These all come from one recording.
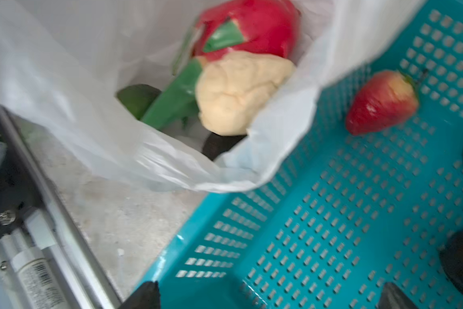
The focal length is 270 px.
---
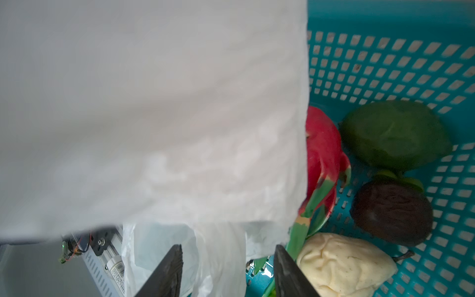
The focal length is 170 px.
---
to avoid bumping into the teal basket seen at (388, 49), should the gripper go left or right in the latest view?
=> left
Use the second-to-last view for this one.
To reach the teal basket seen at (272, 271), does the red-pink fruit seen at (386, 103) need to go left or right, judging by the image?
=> left
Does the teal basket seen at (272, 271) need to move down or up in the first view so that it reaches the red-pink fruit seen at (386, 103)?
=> up
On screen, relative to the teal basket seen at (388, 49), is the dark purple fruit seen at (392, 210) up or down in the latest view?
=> down
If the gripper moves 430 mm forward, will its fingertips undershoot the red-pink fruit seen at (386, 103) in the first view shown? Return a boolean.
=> false
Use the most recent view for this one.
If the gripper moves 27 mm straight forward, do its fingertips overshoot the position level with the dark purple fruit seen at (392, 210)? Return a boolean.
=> false
